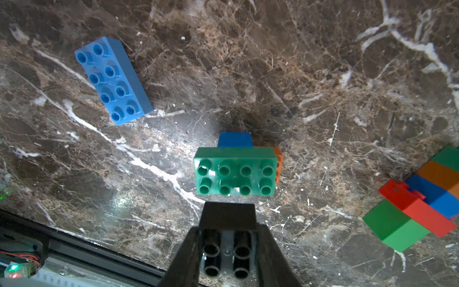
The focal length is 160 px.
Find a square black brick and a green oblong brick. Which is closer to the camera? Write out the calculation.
Square black brick: pixel (227, 216), depth ≈ 9.1 cm
Green oblong brick: pixel (235, 173), depth ≈ 12.3 cm
Depths: 9.1 < 12.3
Answer: square black brick
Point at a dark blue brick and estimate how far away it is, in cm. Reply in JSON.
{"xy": [235, 140], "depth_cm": 15.5}
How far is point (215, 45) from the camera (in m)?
0.146
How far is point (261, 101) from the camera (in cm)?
16.2
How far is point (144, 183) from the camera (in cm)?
20.2
